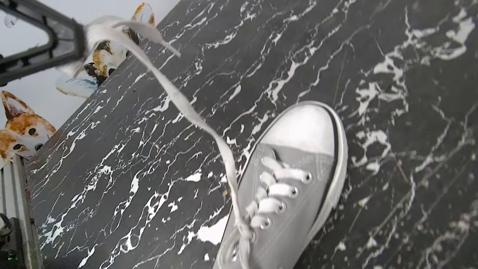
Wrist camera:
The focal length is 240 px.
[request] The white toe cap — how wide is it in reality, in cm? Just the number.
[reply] 5.6
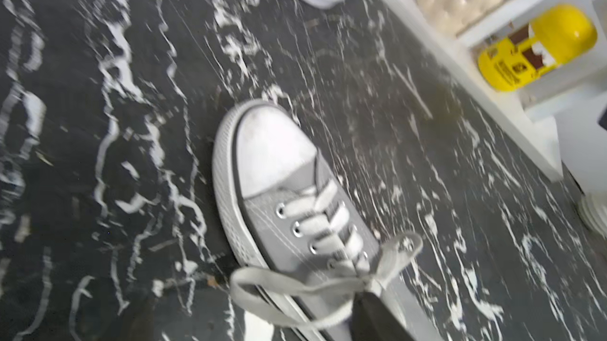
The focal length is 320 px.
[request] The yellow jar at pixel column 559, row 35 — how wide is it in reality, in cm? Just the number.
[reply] 6.7
